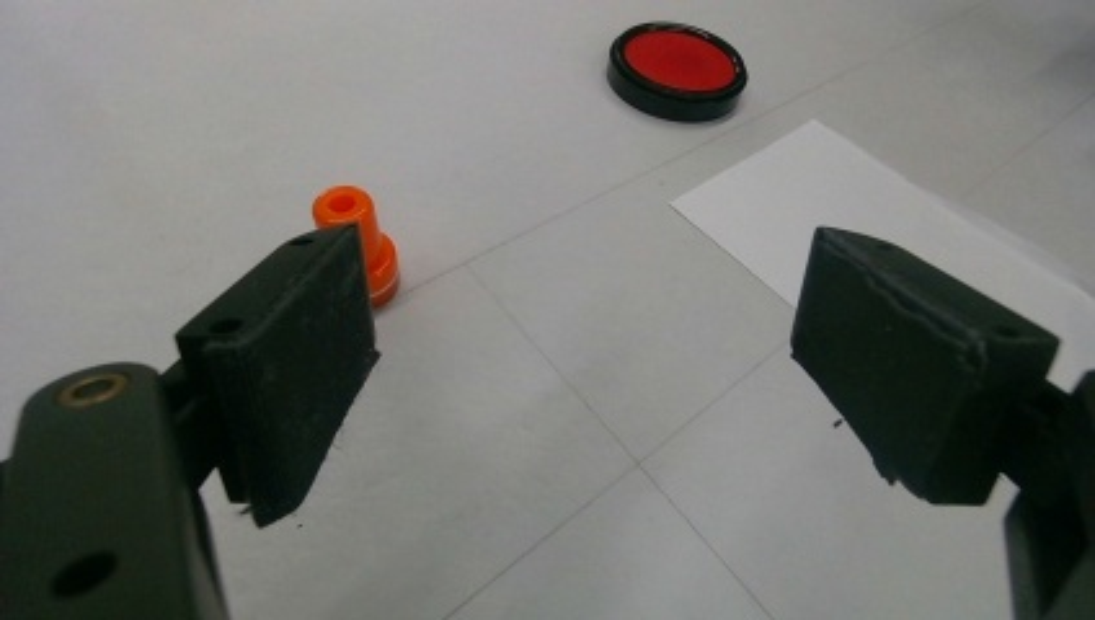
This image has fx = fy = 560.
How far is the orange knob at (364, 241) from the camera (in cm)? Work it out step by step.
Real size ≈ 3.8 cm
Opposite edges: (328, 189), (397, 289)
Size in the image = √((397 − 328)² + (289 − 189)²) = 121 px
Distance from the camera = focal length × real size / size in the image = 560 × 3.8 / 121 = 17.6 cm
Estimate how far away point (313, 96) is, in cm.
24.7
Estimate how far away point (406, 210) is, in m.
0.21
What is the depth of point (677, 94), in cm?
25.7
